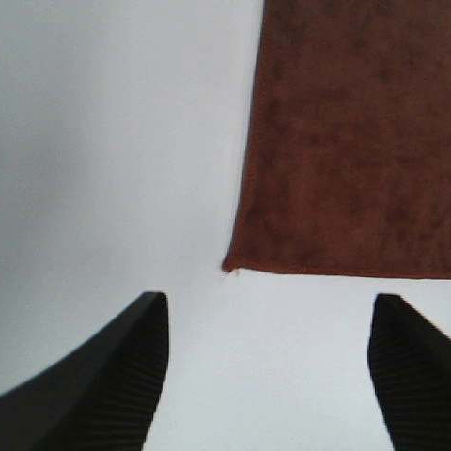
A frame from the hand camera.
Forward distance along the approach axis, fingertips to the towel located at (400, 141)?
20.8 cm in the pointing direction.
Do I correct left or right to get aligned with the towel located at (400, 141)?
Going by the photo, right.
